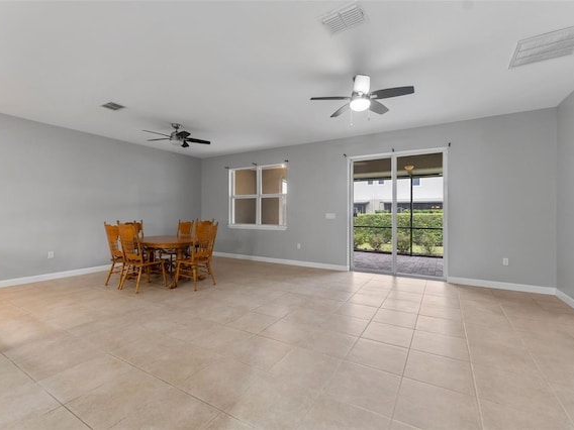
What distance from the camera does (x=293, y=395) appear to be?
166cm

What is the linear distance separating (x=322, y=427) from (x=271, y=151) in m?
5.63

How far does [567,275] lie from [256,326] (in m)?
4.13

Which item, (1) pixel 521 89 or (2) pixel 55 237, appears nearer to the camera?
(1) pixel 521 89

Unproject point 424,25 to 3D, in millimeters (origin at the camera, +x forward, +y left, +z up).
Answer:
(2020, -1139, 1555)

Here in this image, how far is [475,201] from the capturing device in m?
4.05

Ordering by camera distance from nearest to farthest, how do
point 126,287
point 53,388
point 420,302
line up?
1. point 53,388
2. point 420,302
3. point 126,287

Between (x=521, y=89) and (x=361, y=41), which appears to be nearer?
(x=361, y=41)

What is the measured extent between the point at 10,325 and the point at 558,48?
610cm

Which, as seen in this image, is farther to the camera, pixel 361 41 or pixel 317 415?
pixel 361 41

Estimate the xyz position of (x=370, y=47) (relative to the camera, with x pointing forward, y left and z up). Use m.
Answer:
(2.31, -0.78, 1.55)

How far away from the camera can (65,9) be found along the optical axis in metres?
2.01

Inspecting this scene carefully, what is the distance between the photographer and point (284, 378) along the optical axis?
184 centimetres

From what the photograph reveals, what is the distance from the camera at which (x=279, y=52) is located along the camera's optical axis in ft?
8.02

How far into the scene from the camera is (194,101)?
11.9 feet

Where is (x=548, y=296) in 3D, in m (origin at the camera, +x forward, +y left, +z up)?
(3.48, -3.79, -1.18)

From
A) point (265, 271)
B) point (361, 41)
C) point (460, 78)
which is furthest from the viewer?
point (265, 271)

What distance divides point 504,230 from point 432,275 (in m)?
1.39

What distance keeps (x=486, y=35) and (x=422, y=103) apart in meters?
1.40

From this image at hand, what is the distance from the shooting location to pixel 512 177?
149 inches

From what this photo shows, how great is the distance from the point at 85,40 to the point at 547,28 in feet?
13.1

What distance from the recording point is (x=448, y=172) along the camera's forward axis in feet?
14.0

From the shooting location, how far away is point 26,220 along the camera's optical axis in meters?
4.50
